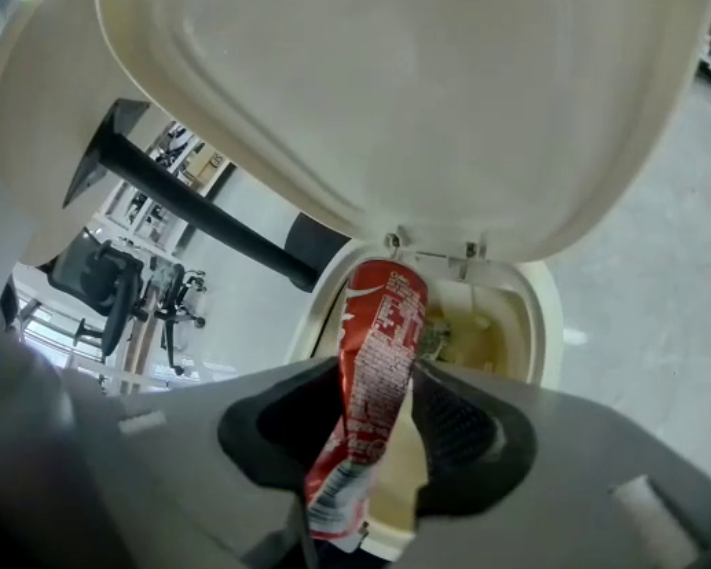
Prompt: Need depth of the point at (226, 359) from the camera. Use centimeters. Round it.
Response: The point at (226, 359) has a depth from the camera of 95 cm.

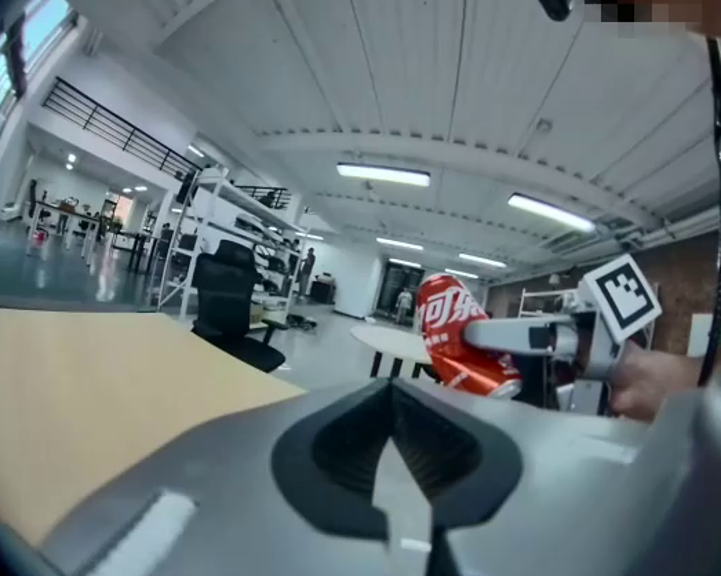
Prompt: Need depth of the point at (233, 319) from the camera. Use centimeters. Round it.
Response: The point at (233, 319) has a depth from the camera of 131 cm.

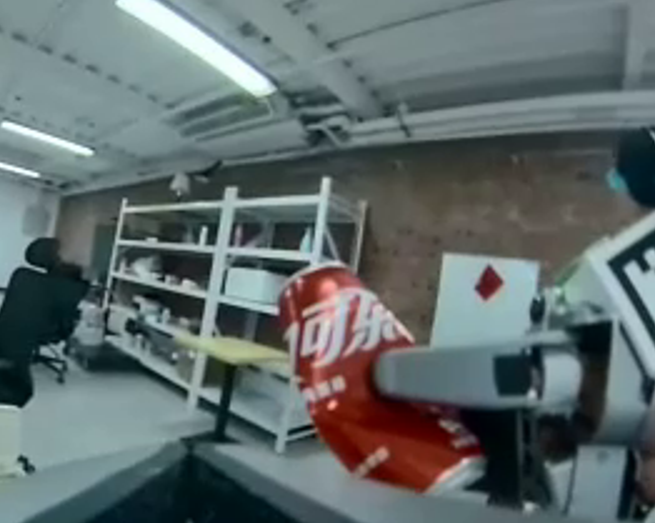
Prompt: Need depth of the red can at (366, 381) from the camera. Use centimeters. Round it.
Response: The red can at (366, 381) has a depth from the camera of 20 cm.

